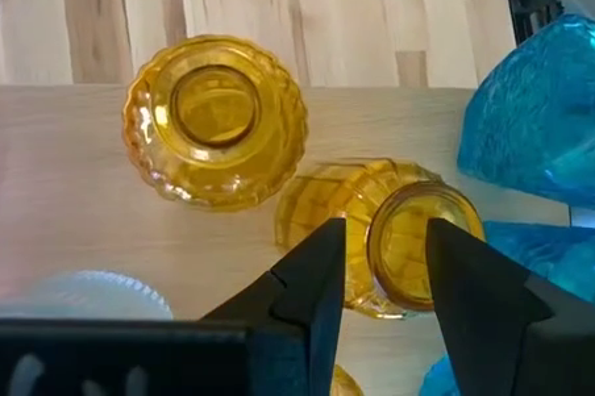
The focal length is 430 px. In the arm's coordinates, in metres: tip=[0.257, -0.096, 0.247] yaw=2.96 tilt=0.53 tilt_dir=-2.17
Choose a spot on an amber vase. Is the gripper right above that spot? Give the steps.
Amber vase: at (363, 207)
Where the gripper would land: (389, 236)
Offset right in the image ≈ -0.006 m
Offset up in the image ≈ 0.008 m
Image right, in the arm's axes = (cos(yaw), sin(yaw)) = (cos(2.96), sin(2.96)) = (-0.984, 0.181)
Image up, in the arm's axes = (-sin(yaw), cos(yaw)) = (-0.181, -0.984)
Move = offset right * image right + offset up * image up = -0.006 * (-0.984, 0.181) + 0.008 * (-0.181, -0.984) = (0.004, -0.009) m
Target = tip + move = (0.257, -0.096) + (0.004, -0.009) = (0.261, -0.105) m
Length of the move = sqrt(0.004^2 + (-0.009)^2) = 0.010 m
Lined up (within 0.02 m)? 0.010 < 0.02, so yes
